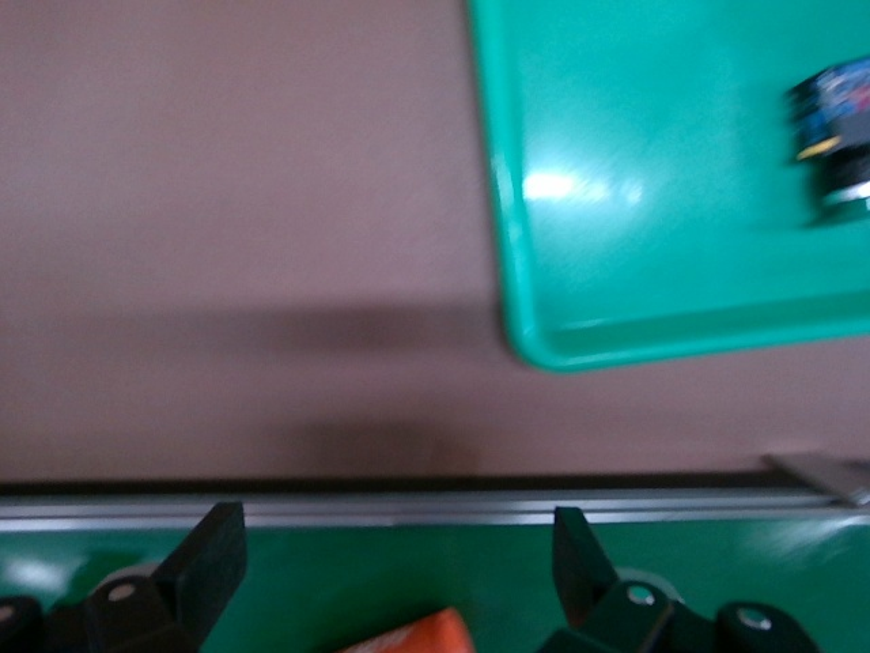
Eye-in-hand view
Which side edge of the image, left or right, would the green-capped button near column 835, row 135 reach if pushed sideways along the longest route out? Return JSON. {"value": "left"}
If you cut the photo in half but wanted to keep the part of the green tray near column 651, row 177, which half would you keep, left or right? Return JSON. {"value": "right"}
Measuring sideways from the green tray near column 651, row 177, which edge of the frame, right or left, could a ruler reach in the shortest distance? Return JSON. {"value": "right"}
